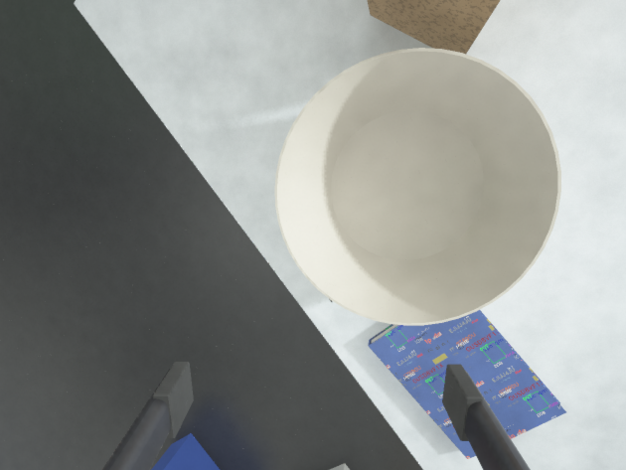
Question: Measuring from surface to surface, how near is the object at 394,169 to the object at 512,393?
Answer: 0.029 metres

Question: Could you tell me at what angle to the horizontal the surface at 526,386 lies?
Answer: 0 deg

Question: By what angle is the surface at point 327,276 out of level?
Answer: 76 deg

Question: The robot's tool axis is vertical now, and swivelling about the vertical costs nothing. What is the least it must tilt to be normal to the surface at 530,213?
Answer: 74 deg

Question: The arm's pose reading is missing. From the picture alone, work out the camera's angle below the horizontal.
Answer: 71 deg

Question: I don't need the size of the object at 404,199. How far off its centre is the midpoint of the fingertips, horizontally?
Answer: 0.068 metres

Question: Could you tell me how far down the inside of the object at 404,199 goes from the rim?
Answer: 0.095 metres

